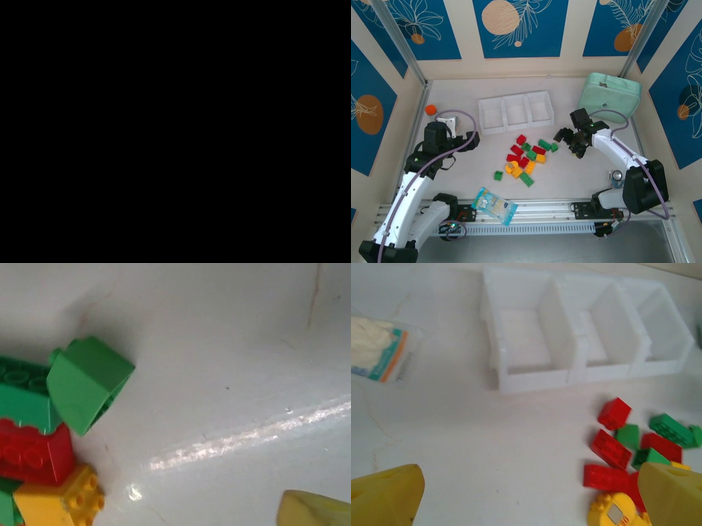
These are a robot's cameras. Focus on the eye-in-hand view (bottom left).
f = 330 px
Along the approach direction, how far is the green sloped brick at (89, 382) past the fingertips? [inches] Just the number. 2
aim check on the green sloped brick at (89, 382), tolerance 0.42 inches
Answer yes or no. no
